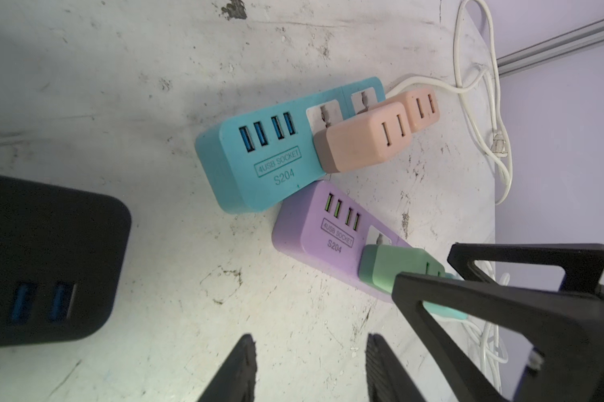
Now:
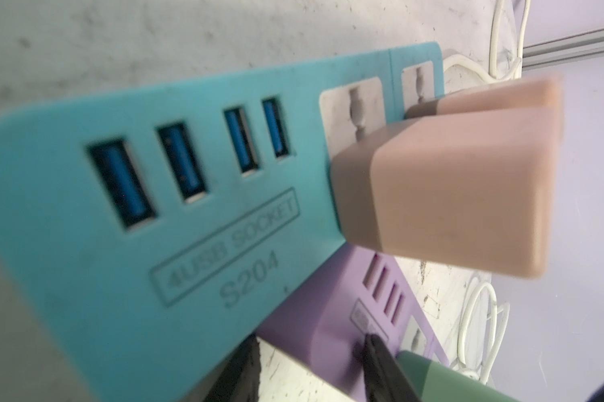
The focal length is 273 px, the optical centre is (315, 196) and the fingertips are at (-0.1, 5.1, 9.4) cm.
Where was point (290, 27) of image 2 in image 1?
[294, 82]
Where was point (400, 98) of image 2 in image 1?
[352, 108]
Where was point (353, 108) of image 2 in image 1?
[323, 114]
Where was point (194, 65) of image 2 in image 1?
[254, 105]
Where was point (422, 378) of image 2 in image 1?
[378, 250]
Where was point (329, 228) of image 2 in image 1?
[315, 165]
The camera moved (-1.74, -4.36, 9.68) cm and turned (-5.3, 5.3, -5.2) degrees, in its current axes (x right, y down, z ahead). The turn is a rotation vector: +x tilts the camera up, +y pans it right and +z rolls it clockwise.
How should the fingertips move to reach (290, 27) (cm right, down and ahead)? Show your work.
In image 1: (294, 82)
Lens distortion: small, but non-square pixels can throw off triangulation
Estimated depth ≈ 10.1 cm
Right of the camera ≈ -0.9 cm
Down from the camera ≈ -5.8 cm
From the fingertips = (right, down, depth) − fingertips = (-0.9, -5.8, 10.1) − (-0.1, 5.1, 9.4) = (-0.8, -10.9, 0.7) cm
Between the fingers? no
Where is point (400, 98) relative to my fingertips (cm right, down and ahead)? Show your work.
In image 1: (352, 108)
Lens distortion: small
Without the rotation = (352, 108) rotated by (5.3, -5.3, 5.2) degrees = (337, 83)
Parallax in x = 337 − 400 = -63 px
Pixels from centre = 337 − 315 = 22 px
Depth = (focal length × move right − pixels from centre × move ahead) / parallax = (273 × (-1.74) − 22 × 9.68) / (-63) = (-475.02 − 212.96) / (-63) = -687.98 / (-63) = 10.9 cm
Right of the camera ≈ 3.4 cm
Down from the camera ≈ -3.7 cm
From the fingertips = (right, down, depth) − fingertips = (3.4, -3.7, 10.9) − (-0.1, 5.1, 9.4) = (3.5, -8.8, 1.5) cm
Between the fingers? no
